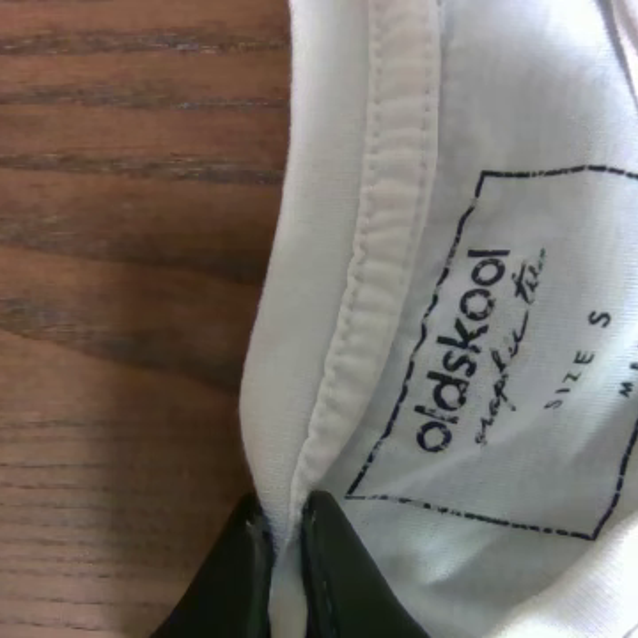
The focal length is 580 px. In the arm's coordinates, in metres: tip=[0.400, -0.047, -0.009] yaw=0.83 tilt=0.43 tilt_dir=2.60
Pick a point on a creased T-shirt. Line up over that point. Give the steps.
Creased T-shirt: pixel (550, 351)
Spot straight below the gripper: (280, 522)
Gap right in the image ≈ 0.042 m
Gap up in the image ≈ 0.029 m
Image right, in the arm's axes = (cos(yaw), sin(yaw)) = (cos(0.83), sin(0.83)) = (0.675, 0.738)
Image up, in the arm's axes = (-sin(yaw), cos(yaw)) = (-0.738, 0.675)
Move = gap right × image right + gap up × image up = 0.042 × (0.675, 0.738) + 0.029 × (-0.738, 0.675) = (0.007, 0.051) m
Goal = tip + move = (0.400, -0.047) + (0.007, 0.051) = (0.407, 0.004) m
Distance to move = √(0.007² + 0.051²) = 0.051 m
Lined up already (within 0.02 m)? 0.051 ≥ 0.02, so no
